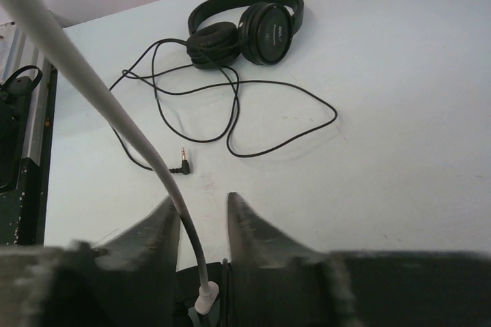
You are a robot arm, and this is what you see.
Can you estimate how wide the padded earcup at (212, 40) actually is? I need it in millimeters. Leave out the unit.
63
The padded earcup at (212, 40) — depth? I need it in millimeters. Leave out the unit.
342
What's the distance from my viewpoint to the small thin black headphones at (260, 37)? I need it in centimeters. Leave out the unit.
32.9
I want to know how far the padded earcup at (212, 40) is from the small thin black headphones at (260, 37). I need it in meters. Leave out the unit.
0.055
